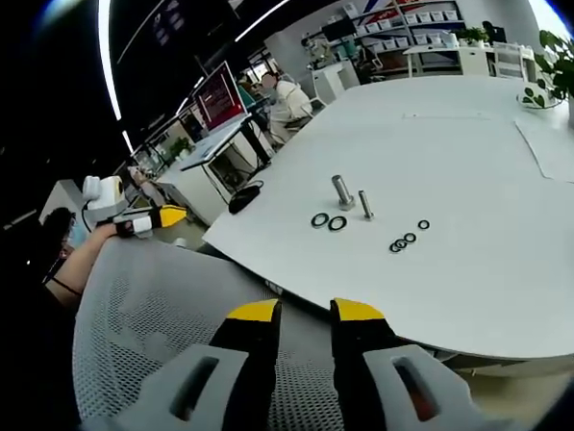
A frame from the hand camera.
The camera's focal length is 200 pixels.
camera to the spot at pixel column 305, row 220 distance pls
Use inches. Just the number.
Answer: 16.2
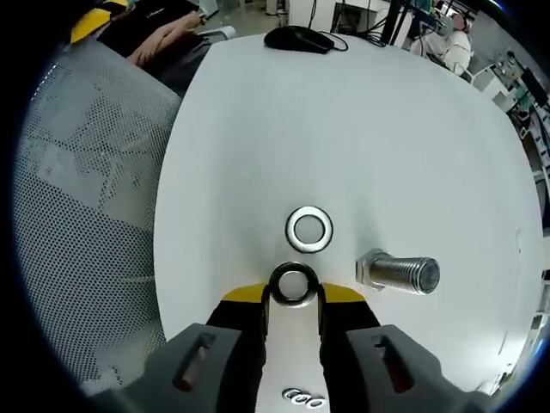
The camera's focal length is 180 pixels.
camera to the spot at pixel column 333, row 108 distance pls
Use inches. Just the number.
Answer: 6.8
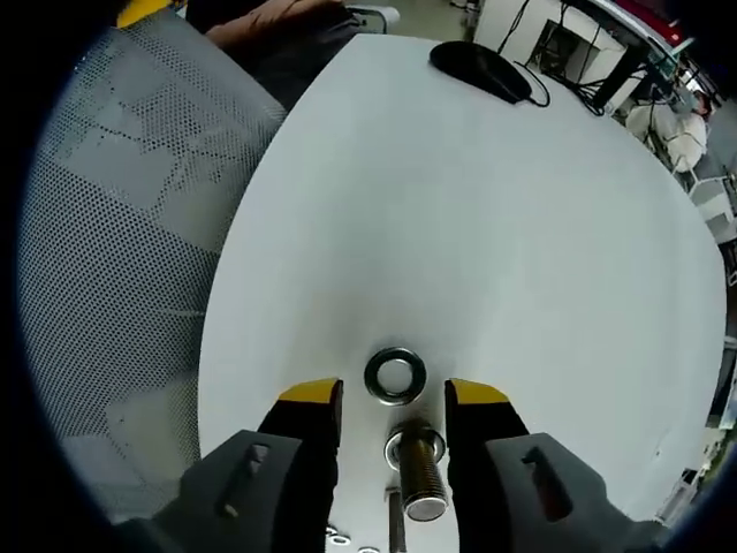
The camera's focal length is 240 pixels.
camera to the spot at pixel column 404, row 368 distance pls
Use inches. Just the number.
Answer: 5.4
